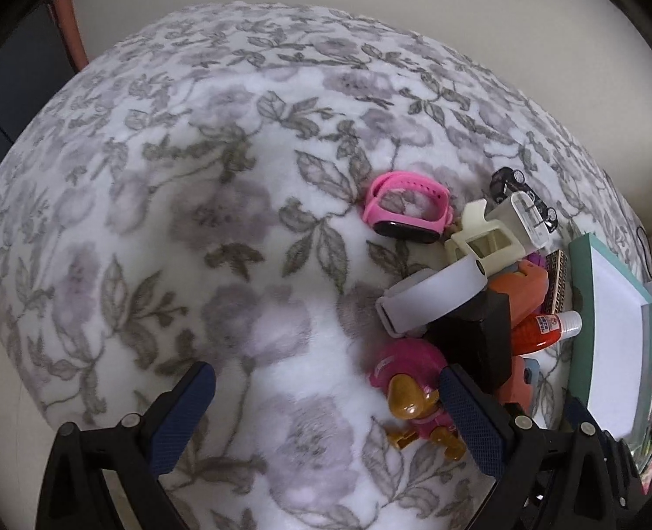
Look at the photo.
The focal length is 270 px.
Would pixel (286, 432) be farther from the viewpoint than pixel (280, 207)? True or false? false
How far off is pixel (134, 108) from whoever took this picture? 20.0 cm
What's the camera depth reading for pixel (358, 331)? 14.8 cm
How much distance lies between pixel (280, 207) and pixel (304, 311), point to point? 6.9 cm
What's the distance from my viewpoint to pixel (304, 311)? 14.9 cm
